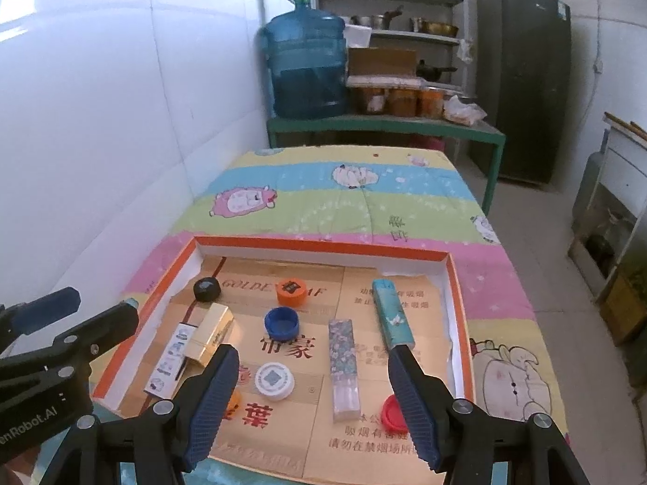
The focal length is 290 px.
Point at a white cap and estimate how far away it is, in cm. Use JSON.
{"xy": [275, 383], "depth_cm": 20.9}
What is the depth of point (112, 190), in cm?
30.1
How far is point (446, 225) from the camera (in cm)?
37.3
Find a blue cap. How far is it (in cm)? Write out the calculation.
Pixel: (280, 322)
Edge pixels: (264, 323), (299, 323)
Size in pixels = 299 - 264 = 35 px
True size: about 3.1 cm
Distance = focal length * true size / size in pixels = 290 * 3.1 / 35 = 25.7 cm
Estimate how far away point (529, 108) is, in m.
1.248
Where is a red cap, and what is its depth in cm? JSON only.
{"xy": [392, 419], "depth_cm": 18.6}
